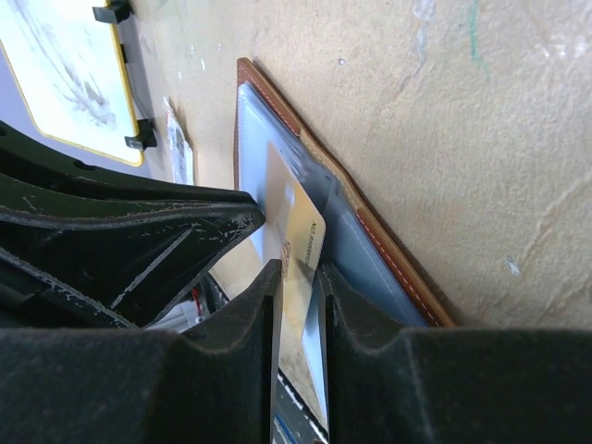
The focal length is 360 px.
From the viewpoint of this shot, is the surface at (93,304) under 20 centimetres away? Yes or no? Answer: yes
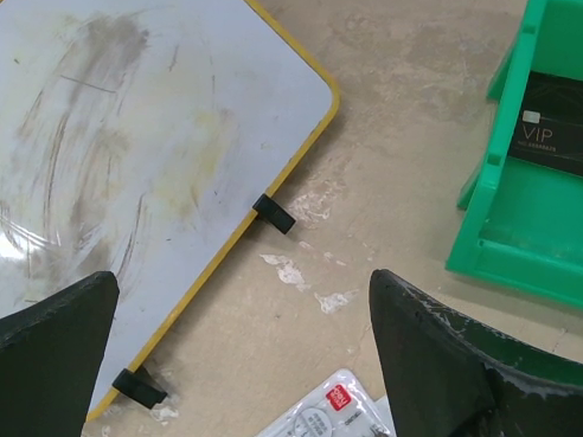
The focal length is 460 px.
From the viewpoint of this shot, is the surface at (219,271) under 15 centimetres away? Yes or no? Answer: no
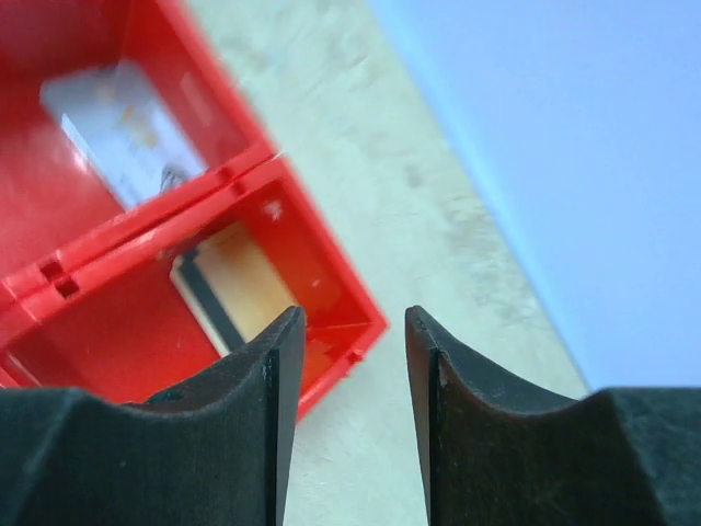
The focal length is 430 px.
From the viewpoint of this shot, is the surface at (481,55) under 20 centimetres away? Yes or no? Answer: no
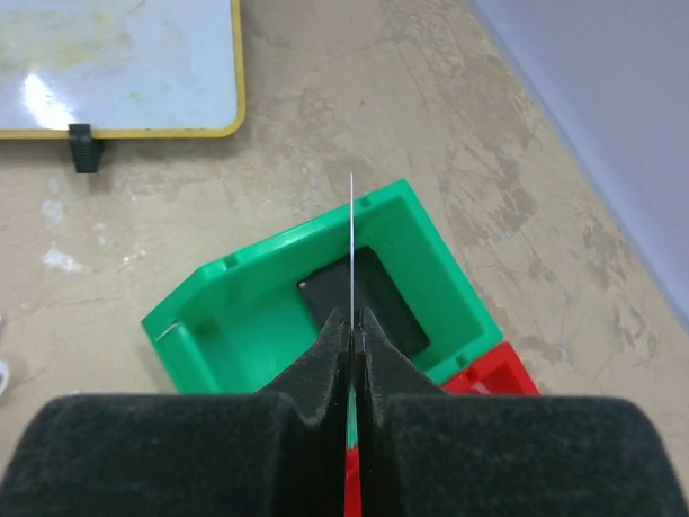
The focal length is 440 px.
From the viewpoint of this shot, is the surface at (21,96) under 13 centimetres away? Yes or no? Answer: no
